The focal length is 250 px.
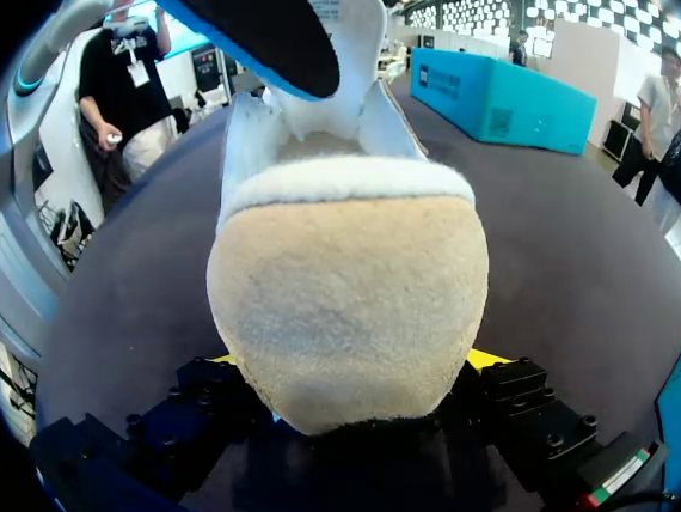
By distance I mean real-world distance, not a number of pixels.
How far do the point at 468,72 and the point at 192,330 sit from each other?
1.544ft

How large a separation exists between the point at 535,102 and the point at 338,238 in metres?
0.44

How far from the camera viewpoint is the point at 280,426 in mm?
106

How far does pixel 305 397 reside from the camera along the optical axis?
0.06 meters

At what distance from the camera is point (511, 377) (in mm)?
58

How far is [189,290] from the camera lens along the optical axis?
17.4cm

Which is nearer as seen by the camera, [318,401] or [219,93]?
[318,401]

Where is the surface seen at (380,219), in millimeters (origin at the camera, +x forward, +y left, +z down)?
(53, -9, -8)

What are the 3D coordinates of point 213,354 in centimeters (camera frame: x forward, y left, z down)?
(13.6, 8.2, 6.2)

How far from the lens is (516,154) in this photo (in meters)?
0.29

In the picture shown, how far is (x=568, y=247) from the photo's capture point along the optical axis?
0.534ft

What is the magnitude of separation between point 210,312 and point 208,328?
13mm

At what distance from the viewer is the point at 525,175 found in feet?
0.82

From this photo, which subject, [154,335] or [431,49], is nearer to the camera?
[154,335]

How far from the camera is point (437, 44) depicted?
3343 mm

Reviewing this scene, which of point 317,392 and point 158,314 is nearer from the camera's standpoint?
point 317,392

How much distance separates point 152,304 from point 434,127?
0.46 m
